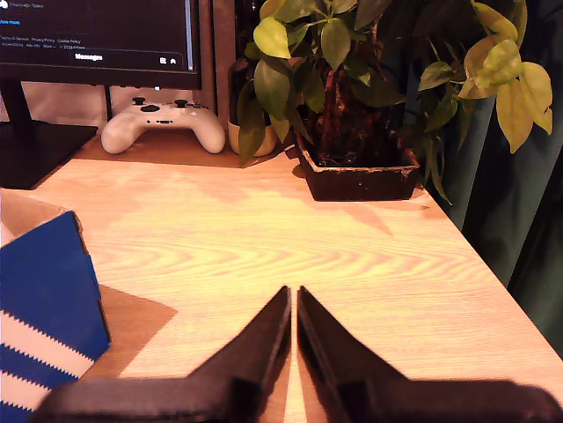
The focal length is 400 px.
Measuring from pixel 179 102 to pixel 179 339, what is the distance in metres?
0.374

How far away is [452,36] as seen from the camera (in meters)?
0.379

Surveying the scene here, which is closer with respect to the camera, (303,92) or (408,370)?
(408,370)

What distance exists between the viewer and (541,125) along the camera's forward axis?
0.321 m

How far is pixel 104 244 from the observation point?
369 millimetres

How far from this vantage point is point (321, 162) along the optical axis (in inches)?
19.40

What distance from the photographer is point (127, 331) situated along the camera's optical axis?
286 millimetres

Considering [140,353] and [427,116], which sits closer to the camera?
[140,353]

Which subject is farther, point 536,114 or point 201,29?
point 201,29

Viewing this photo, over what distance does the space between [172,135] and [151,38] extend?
214 millimetres

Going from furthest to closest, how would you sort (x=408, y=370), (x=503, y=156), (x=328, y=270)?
(x=503, y=156) > (x=328, y=270) > (x=408, y=370)

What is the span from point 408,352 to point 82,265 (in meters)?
0.221

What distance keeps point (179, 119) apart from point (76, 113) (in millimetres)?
166

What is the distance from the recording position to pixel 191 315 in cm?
30.1

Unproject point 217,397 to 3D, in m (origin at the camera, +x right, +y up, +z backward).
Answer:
(-0.009, -0.025, -0.054)

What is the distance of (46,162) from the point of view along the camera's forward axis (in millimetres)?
488

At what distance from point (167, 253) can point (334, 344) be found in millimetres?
295

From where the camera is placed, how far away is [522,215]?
1.972ft

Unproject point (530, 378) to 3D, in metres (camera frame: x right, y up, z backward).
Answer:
(0.163, -0.112, -0.268)

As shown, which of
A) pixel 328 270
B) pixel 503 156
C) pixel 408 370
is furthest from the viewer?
pixel 503 156

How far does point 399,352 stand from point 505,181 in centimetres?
42.4

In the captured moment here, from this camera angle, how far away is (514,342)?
0.294 meters

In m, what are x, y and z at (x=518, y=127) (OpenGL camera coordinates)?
(0.212, 0.077, -0.369)
